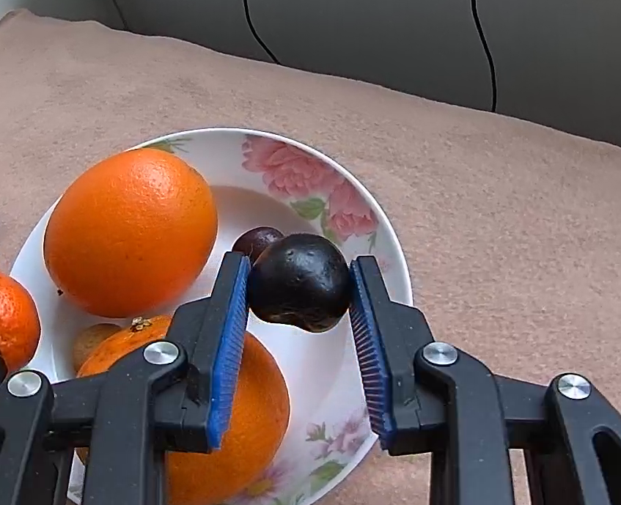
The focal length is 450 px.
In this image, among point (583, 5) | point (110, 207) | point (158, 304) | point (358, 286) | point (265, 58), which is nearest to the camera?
point (358, 286)

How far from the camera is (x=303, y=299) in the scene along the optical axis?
0.364 feet

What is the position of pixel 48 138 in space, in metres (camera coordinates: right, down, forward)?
(-0.181, -0.071, 0.267)

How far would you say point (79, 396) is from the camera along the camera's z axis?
0.075m

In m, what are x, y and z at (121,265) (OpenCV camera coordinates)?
(-0.066, 0.007, 0.151)

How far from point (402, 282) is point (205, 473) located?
9.0 centimetres

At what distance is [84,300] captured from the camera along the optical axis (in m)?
0.160

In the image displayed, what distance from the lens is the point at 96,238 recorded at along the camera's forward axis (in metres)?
0.148

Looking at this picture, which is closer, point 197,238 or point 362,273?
point 362,273

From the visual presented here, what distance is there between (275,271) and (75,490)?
0.119m

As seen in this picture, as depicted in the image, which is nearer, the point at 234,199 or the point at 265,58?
the point at 234,199

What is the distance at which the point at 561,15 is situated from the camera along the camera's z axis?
10.35 inches

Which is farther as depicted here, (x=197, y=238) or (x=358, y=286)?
(x=197, y=238)

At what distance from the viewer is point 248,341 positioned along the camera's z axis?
13.5cm

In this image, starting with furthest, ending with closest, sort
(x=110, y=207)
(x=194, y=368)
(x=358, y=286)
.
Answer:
1. (x=110, y=207)
2. (x=358, y=286)
3. (x=194, y=368)

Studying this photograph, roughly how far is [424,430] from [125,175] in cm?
13.2

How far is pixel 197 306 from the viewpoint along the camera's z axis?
10.1 centimetres

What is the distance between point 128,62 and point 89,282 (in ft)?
0.689

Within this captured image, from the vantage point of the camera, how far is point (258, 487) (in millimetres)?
137

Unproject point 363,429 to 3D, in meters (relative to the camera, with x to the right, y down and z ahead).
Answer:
(0.017, 0.058, 0.138)

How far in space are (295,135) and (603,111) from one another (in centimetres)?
27.3

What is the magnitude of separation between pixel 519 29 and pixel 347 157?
0.648ft

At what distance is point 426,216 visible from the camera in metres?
0.205
